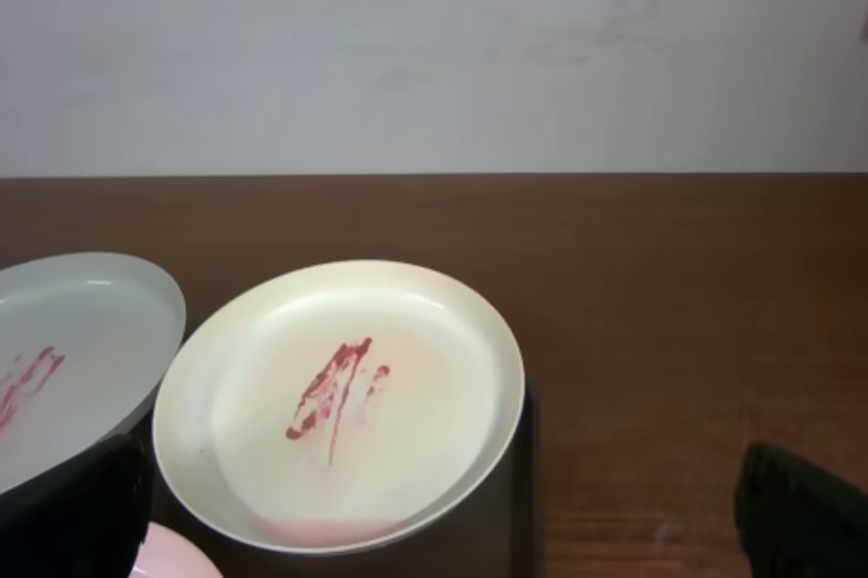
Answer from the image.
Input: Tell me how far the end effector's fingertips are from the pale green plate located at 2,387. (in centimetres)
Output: 36 centimetres from the fingertips.
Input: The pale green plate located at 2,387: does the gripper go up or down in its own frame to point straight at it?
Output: Go down.
